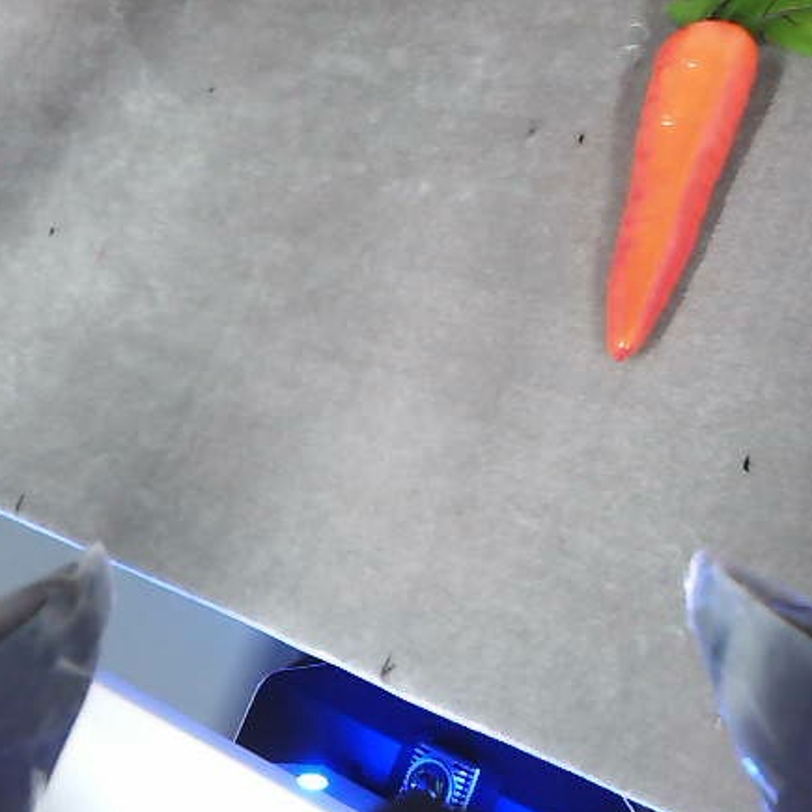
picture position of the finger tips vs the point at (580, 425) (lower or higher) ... lower
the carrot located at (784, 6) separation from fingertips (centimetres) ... 32.0
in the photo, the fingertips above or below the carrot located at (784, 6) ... below
